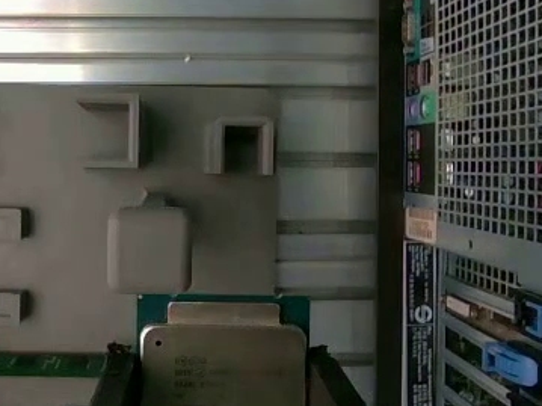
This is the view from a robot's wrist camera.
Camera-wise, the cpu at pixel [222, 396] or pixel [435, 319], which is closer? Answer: cpu at pixel [222, 396]
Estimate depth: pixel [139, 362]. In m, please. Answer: 0.149
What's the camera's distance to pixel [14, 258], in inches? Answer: 12.8
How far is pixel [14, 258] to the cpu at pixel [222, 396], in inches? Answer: 8.7
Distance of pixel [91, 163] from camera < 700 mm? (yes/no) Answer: Yes
